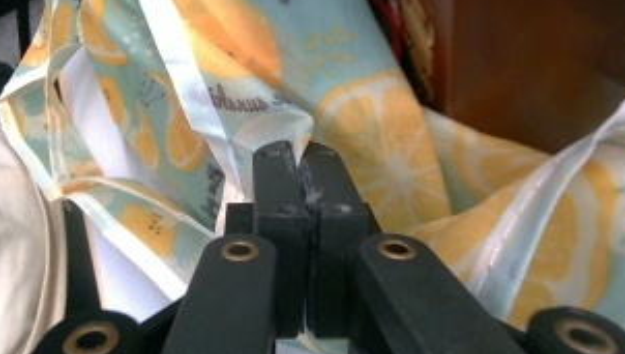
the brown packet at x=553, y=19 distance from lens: 8.8 centimeters.
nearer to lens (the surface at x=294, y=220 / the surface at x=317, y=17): The surface at x=294, y=220.
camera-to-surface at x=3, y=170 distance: 23.4 centimeters.
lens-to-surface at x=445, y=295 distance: 6.4 centimeters.
